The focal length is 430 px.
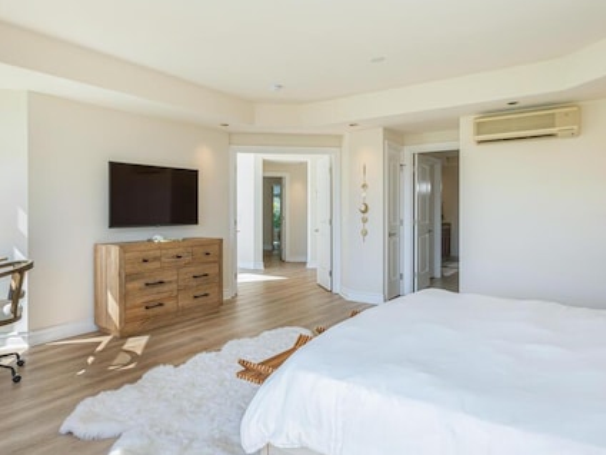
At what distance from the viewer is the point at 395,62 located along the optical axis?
3988 mm

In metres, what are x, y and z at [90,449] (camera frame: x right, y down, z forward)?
(-1.14, 1.19, 2.29)

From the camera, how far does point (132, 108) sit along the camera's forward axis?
4.45 m

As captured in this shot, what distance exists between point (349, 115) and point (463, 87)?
4.50 ft

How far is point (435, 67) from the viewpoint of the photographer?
13.7 ft

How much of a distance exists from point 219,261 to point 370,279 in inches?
83.1

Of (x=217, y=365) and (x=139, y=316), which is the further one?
(x=139, y=316)

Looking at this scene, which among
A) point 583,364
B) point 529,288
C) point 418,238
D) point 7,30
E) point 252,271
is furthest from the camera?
point 252,271

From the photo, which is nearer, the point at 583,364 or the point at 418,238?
the point at 583,364

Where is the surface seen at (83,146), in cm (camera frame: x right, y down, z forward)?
(-228, -84, 428)

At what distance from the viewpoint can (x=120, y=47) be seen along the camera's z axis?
11.5 ft

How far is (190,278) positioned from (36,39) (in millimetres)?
2806

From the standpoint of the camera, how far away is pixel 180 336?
4.26 m

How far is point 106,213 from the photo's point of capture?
4563 mm

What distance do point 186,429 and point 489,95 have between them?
4.02m

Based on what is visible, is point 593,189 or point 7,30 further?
point 593,189

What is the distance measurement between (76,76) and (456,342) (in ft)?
11.6

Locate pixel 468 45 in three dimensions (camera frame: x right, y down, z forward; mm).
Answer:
(1377, -1533, 3573)

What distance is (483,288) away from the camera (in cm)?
498

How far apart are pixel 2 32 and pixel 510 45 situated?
4.03 meters

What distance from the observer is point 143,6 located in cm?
279

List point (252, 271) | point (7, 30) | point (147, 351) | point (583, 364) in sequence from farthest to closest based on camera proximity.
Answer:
1. point (252, 271)
2. point (147, 351)
3. point (7, 30)
4. point (583, 364)

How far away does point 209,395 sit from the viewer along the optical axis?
2882mm
